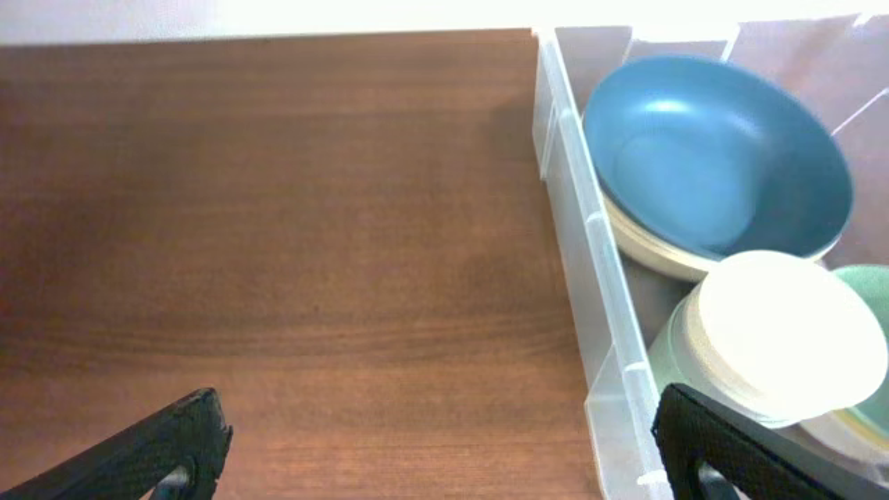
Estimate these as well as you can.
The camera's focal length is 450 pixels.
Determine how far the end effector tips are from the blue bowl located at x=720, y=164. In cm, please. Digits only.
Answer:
40.1
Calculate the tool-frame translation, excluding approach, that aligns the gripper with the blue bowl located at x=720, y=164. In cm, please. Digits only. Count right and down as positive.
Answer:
[24.2, 3.3]
